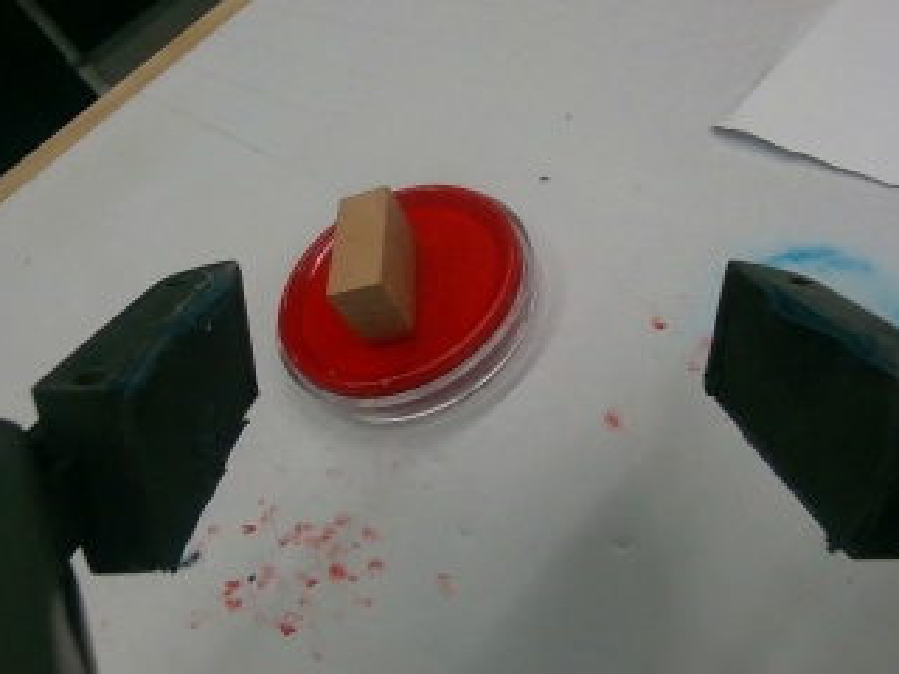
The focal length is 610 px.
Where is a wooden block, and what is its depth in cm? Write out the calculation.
Pixel: (372, 265)
Edges: (370, 192), (370, 341)
Span in pixels = 341 - 192 = 149 px
True span ~ 4.0 cm
Distance from the camera = focal length * true span / span in pixels = 610 * 4.0 / 149 = 16.4 cm
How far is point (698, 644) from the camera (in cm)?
11.5
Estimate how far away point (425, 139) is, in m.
0.24
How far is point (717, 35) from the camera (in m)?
0.21
